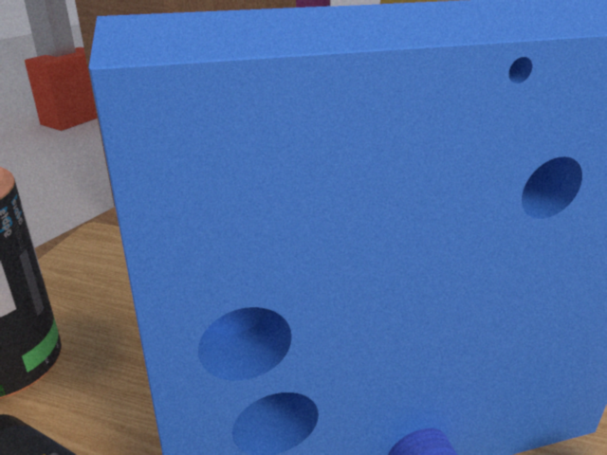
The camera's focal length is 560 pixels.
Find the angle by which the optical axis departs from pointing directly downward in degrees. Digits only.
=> 59
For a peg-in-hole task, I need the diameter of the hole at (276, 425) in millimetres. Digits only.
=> 36
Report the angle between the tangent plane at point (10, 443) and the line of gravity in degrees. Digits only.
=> 70
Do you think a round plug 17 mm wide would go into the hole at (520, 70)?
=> no
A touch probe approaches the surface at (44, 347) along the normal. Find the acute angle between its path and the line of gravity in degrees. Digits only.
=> 90
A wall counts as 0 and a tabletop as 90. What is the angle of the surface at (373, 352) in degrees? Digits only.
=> 0
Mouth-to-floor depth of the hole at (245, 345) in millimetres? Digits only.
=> 26
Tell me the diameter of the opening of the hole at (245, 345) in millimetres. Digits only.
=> 34
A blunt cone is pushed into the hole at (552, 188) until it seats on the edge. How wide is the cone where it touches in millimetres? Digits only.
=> 25
